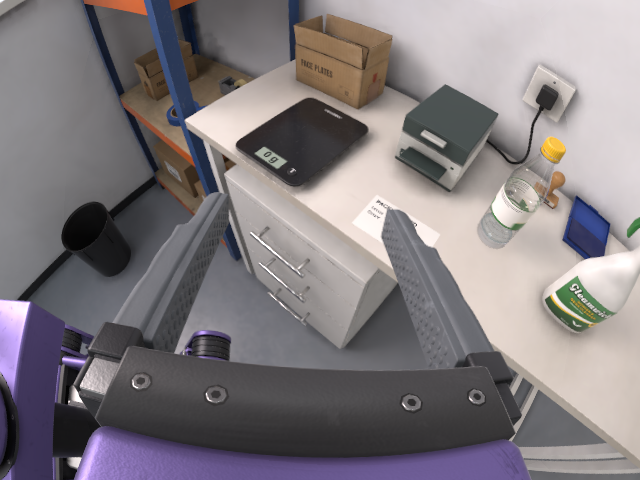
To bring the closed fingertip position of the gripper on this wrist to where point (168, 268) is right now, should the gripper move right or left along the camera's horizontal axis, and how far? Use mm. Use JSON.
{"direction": "left", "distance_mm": 43}

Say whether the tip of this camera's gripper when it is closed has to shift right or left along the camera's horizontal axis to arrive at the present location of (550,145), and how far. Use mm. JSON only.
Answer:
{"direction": "right", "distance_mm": 296}

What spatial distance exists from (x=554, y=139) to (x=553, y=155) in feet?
0.084

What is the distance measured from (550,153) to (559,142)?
2.6 cm

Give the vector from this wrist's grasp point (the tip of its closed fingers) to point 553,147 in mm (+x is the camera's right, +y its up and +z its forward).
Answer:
(299, 103, 157)

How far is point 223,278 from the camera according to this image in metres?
1.272

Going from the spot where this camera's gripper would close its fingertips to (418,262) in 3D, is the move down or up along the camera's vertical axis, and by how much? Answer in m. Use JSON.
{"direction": "down", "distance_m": 0.022}

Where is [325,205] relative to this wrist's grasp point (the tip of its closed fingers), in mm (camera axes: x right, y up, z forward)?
(16, 44, 366)

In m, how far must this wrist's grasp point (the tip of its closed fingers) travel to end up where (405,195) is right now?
0.418

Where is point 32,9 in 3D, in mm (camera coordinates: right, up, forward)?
(-933, 748, 567)

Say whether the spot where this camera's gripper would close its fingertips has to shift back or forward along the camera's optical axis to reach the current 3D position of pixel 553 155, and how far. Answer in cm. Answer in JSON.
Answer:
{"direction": "forward", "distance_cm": 16.3}

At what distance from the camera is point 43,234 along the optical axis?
110.4 cm

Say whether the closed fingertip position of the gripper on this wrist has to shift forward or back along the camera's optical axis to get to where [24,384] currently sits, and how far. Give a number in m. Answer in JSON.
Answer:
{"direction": "forward", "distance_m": 0.079}

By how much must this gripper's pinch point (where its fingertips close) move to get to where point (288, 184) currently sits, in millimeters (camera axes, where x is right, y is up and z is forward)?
(-46, 79, 367)

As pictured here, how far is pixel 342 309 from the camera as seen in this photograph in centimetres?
79.4

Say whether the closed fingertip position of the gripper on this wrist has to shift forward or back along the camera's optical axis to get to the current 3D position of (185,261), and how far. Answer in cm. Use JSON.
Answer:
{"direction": "back", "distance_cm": 6.2}

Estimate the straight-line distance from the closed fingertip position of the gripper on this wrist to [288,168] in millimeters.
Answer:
402

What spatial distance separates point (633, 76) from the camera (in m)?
0.324

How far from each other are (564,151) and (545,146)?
1.06 inches

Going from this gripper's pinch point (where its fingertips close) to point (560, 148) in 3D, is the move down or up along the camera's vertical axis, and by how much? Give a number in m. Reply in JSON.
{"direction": "up", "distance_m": 0.103}
